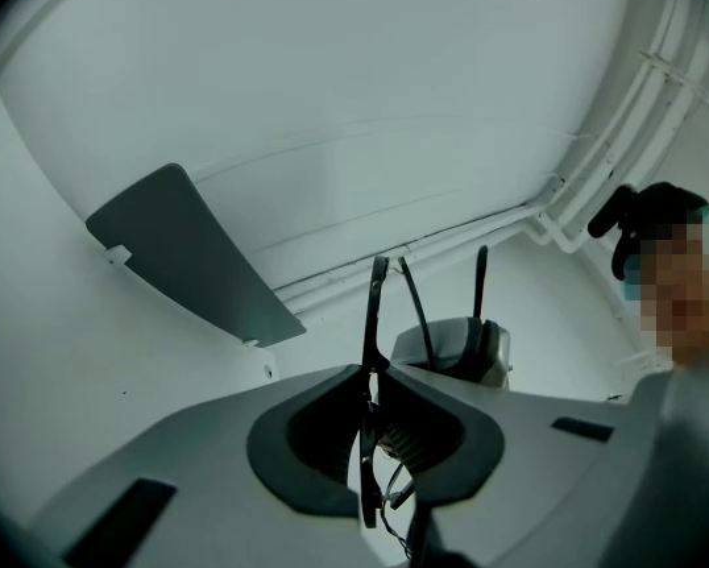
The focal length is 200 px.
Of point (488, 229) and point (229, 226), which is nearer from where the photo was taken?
point (229, 226)

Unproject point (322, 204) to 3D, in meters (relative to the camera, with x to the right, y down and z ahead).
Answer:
(-0.094, -0.225, 0.538)

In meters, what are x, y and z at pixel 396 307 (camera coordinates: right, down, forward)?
(0.222, 0.129, 1.046)

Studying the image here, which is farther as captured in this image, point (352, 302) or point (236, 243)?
point (352, 302)

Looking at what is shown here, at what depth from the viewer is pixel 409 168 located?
20.91 inches

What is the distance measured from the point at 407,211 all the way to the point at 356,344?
672 millimetres

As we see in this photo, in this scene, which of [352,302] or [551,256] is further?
[551,256]

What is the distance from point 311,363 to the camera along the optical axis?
95.8 cm

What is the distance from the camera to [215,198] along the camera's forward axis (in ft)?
1.27

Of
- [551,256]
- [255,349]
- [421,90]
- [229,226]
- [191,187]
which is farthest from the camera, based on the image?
[551,256]

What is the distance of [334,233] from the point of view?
0.66 metres

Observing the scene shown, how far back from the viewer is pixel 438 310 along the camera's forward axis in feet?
3.49

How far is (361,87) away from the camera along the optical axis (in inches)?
11.74

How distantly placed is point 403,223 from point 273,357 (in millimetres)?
913

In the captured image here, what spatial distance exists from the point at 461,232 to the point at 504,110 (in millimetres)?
617

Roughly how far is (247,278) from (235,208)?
0.580 ft

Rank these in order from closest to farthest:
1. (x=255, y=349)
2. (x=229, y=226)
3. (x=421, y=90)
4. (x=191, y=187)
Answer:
1. (x=191, y=187)
2. (x=421, y=90)
3. (x=229, y=226)
4. (x=255, y=349)

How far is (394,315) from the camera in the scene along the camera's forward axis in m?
1.03

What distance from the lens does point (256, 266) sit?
636 mm

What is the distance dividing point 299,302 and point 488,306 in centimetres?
109.7

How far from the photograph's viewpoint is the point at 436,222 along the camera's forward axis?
2.802 ft

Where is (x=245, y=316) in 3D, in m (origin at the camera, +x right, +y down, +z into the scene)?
(-0.360, 0.111, 0.617)

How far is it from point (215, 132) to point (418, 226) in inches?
30.39
